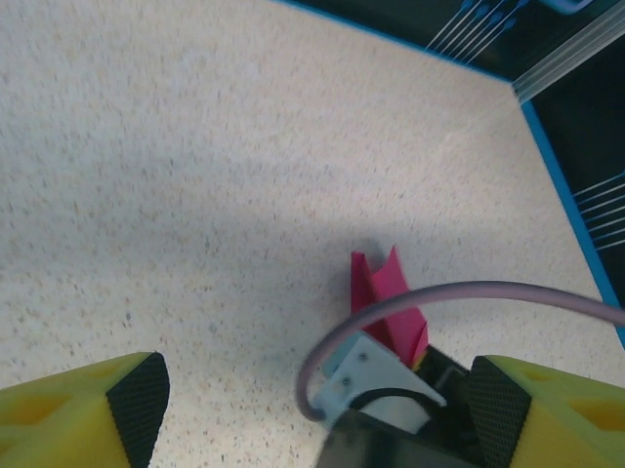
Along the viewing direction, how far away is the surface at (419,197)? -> 0.494 m
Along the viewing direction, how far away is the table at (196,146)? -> 0.363 m
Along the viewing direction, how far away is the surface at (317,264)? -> 0.379 m
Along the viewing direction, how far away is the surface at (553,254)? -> 0.602 m
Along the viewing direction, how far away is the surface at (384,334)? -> 0.373 m
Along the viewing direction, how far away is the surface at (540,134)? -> 0.780 m
